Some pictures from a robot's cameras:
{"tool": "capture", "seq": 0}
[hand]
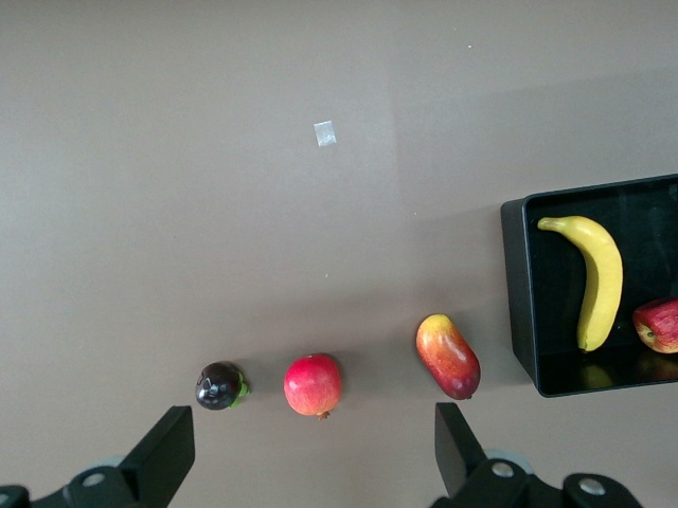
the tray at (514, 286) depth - 52.5 centimetres
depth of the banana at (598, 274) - 52.4 centimetres
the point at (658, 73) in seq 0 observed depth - 52.0 centimetres
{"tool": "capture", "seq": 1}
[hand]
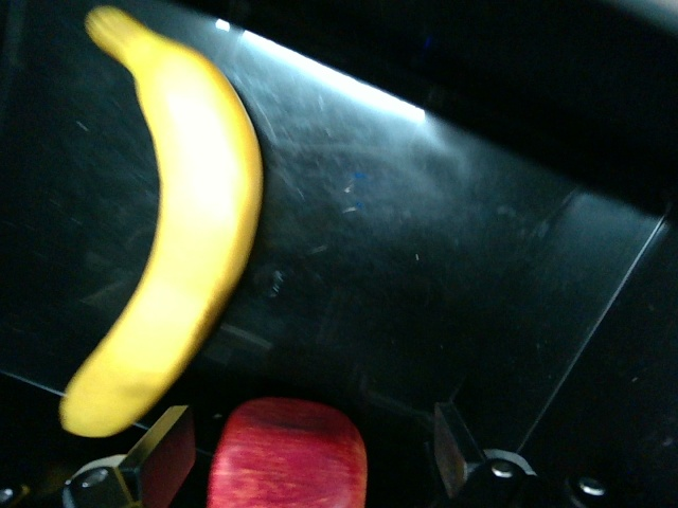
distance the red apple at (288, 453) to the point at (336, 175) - 12.2 centimetres
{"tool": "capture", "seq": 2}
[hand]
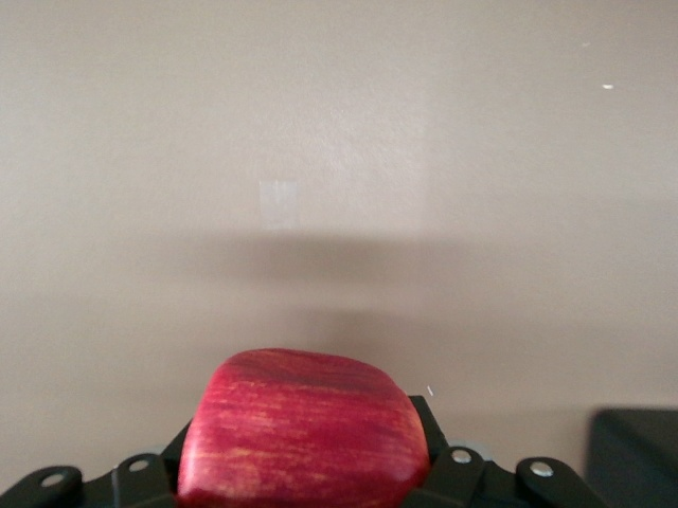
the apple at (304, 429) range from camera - 9.8 centimetres
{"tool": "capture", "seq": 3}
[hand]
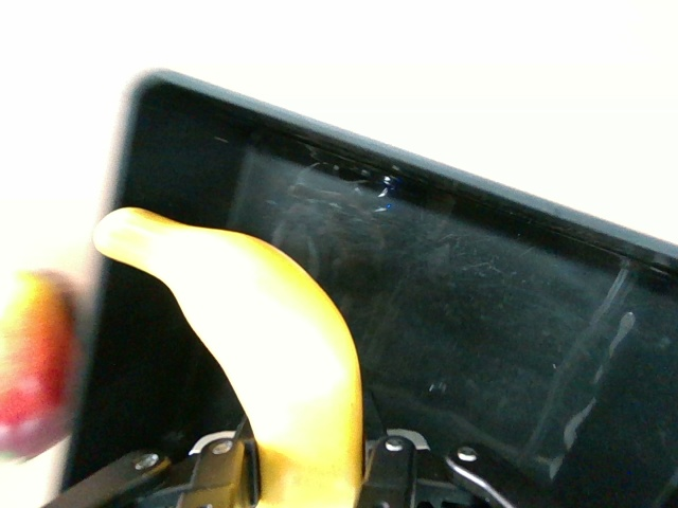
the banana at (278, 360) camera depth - 11.5 centimetres
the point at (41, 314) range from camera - 24.3 centimetres
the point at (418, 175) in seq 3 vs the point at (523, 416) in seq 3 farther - the point at (523, 416) in seq 3
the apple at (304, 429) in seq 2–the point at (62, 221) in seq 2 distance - 24.6 centimetres
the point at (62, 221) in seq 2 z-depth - 26.2 centimetres
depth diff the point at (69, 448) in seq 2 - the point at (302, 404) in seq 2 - 18.4 centimetres
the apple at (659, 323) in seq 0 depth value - 51.3 centimetres
